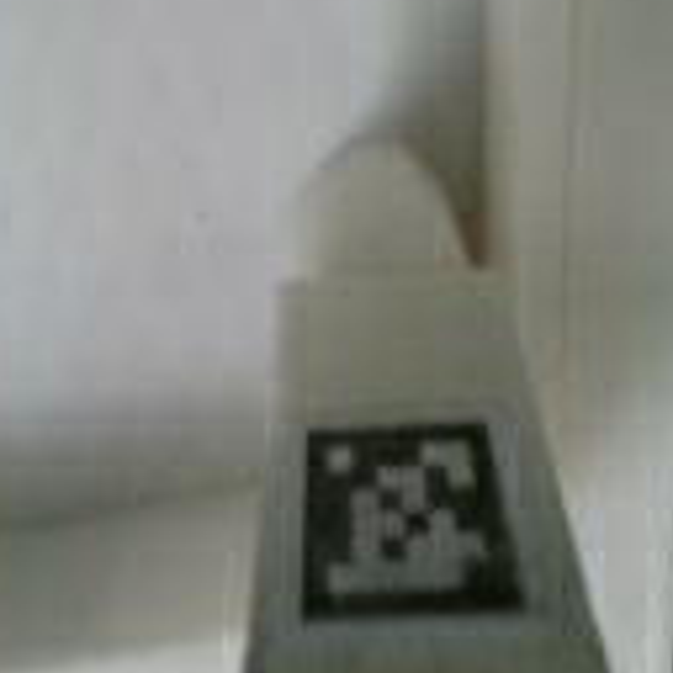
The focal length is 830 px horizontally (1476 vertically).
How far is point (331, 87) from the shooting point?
0.138 m

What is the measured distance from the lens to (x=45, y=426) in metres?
0.150

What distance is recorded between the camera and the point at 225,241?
144 millimetres

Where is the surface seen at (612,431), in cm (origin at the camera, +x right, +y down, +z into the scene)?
(4.2, 0.8, 12.7)

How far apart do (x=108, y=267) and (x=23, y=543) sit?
3.3 centimetres

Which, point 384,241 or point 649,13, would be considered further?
point 384,241

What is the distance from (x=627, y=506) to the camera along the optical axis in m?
0.131

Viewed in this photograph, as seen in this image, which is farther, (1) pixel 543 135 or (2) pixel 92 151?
(2) pixel 92 151

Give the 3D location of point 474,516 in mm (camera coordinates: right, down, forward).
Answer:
(13, 10, 81)

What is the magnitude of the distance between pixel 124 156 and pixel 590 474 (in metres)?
0.081

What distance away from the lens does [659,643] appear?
0.452ft

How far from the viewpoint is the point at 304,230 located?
14.0 centimetres

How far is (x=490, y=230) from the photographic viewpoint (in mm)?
139

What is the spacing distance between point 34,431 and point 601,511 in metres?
0.097

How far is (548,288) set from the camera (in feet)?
0.396

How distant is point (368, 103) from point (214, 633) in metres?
0.055

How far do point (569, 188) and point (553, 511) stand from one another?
43 millimetres

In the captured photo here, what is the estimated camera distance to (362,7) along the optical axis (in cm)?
13.5

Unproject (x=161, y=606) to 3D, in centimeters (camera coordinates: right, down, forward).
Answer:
(-2.9, 2.5, 13.9)

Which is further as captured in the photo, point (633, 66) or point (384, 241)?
point (384, 241)

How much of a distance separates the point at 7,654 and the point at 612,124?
10.3 centimetres
